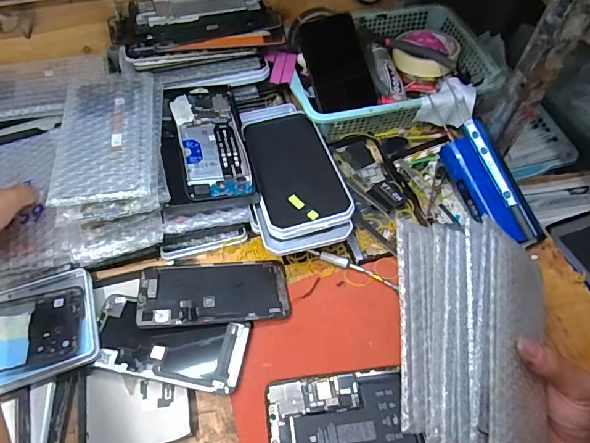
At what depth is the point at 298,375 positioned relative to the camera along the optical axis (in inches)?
16.58

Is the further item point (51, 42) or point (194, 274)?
point (51, 42)

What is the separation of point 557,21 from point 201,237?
40.8 centimetres

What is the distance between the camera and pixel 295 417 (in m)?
0.402

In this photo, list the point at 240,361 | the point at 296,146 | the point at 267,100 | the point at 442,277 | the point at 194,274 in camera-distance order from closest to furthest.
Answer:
the point at 442,277 < the point at 240,361 < the point at 194,274 < the point at 296,146 < the point at 267,100

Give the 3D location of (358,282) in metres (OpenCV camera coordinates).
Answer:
(0.069, 0.067, 0.477)

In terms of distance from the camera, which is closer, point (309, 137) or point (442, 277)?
point (442, 277)

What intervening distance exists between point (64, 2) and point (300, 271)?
418 mm

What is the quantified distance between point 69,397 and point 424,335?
33.1cm

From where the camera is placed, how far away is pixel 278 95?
1.977ft

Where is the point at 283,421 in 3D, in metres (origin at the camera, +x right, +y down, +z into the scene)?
(-0.010, 0.182, 0.401)

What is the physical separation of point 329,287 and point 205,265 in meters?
0.139

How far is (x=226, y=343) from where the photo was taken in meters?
0.430

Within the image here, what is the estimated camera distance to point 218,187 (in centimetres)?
46.2

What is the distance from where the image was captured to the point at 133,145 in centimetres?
42.2

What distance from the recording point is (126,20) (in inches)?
19.34

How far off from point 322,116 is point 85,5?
0.318 m

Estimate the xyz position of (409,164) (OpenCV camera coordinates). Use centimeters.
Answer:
(14.9, -7.5, 56.7)

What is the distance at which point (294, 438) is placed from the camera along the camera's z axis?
1.292ft

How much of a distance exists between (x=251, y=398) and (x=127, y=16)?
442 millimetres

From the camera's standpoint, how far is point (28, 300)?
44.2cm

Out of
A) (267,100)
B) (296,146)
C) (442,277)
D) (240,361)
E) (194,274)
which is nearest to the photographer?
(442,277)

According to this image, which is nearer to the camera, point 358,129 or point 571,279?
point 571,279
